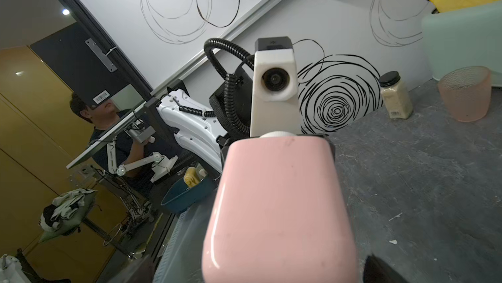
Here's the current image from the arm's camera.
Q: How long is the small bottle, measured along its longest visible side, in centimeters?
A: approx. 11.2 centimeters
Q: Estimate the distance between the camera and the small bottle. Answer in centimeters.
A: approx. 50.9 centimeters
